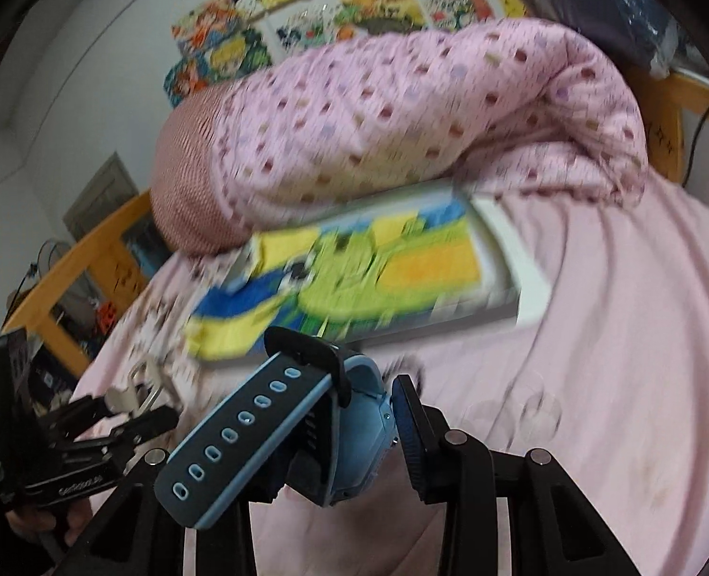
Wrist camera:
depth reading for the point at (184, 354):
0.345 m
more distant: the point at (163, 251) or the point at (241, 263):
the point at (163, 251)
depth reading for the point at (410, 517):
0.134 m
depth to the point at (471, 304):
0.211 m
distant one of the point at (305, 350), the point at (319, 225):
the point at (319, 225)
